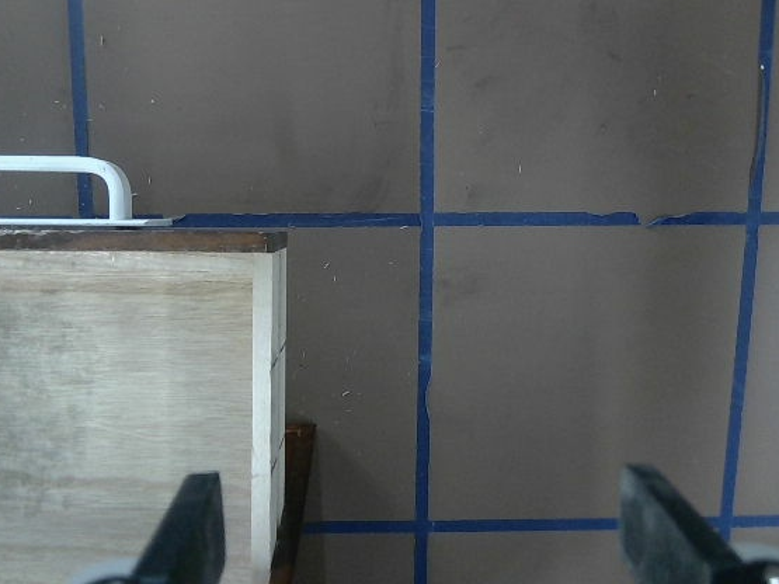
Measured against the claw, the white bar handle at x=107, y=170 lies left.
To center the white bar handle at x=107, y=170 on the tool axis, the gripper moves 0.14 m left and 0.08 m up.
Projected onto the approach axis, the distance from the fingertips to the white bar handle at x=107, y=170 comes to 0.16 m.
